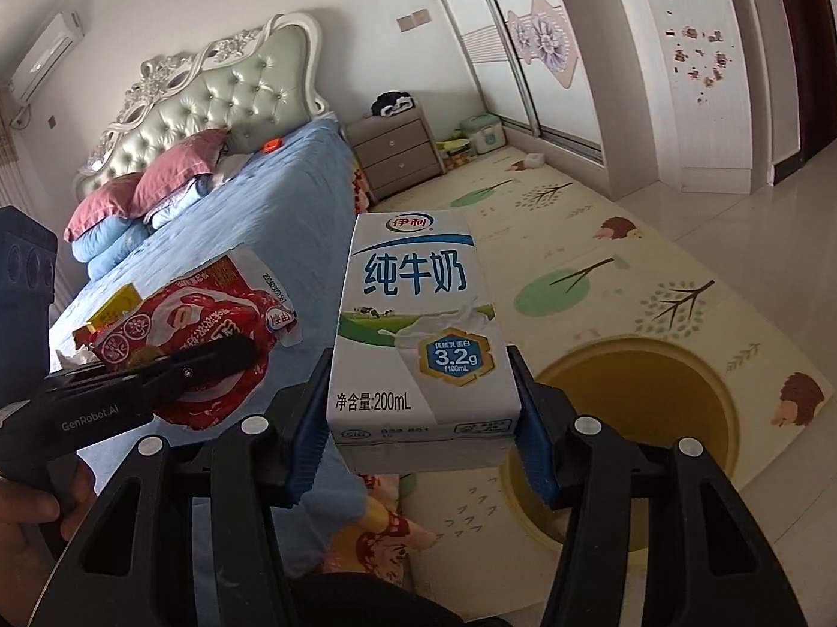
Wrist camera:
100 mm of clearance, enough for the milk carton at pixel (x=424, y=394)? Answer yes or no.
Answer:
Yes.
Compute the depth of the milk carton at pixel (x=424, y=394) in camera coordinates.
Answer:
Around 92 mm.
